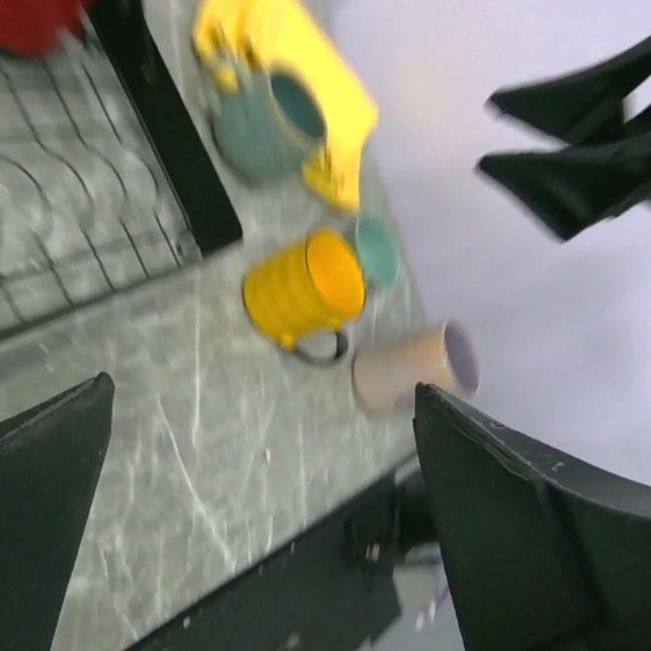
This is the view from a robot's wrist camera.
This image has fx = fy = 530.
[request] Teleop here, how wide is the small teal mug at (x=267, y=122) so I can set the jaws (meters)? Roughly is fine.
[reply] 0.12m
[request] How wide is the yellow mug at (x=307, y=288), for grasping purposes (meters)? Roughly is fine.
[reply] 0.11m
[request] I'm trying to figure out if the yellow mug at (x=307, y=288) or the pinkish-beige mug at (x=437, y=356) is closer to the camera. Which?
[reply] the yellow mug
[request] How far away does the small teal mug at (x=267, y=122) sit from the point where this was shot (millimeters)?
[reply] 494mm
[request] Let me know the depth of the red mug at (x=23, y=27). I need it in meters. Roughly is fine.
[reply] 0.35m
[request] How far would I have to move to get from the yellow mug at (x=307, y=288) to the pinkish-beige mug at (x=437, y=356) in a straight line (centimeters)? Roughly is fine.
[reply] 17cm
